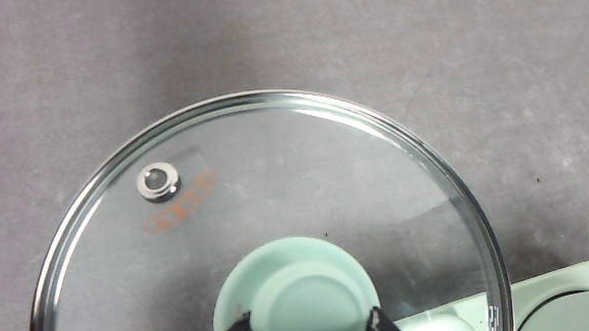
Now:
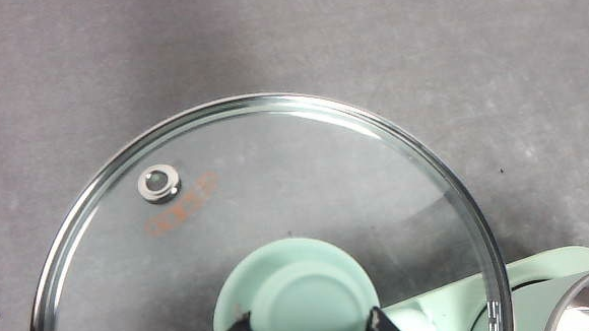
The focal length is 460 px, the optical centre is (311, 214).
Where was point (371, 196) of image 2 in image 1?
[408, 201]
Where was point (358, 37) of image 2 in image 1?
[398, 42]
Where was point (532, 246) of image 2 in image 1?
[568, 256]
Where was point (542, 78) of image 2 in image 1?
[580, 89]
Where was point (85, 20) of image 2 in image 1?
[133, 19]
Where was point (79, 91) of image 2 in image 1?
[126, 89]
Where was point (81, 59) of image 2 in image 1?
[129, 57]
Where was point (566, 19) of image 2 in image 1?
out of view
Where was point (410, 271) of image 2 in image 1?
[446, 277]
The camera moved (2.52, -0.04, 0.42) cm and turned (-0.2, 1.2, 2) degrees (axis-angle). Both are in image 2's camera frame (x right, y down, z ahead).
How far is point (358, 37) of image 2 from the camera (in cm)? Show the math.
Same point in image 1: (398, 42)
Lens distortion: small
Without the rotation = (398, 42) rotated by (0.2, -1.2, -2) degrees = (382, 38)
Parallax in x = 382 - 358 = 24 px
Pixels from centre = 382 - 311 = 71 px
Depth = (focal length * move right - pixels from centre * move ahead) / parallax = (460 * 2.52 - 71 * 0.42) / 24 = (1159.2 - 29.82) / 24 = 1129.38 / 24 = 47.1 cm
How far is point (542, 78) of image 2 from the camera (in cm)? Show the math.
Same point in image 1: (580, 89)
Lens distortion: small
Without the rotation = (580, 89) rotated by (0.2, -1.2, -2) degrees = (563, 80)
Parallax in x = 563 - 542 = 21 px
Pixels from centre = 563 - 311 = 252 px
Depth = (focal length * move right - pixels from centre * move ahead) / parallax = (460 * 2.52 - 252 * 0.42) / 21 = (1159.2 - 105.84) / 21 = 1053.36 / 21 = 50.2 cm
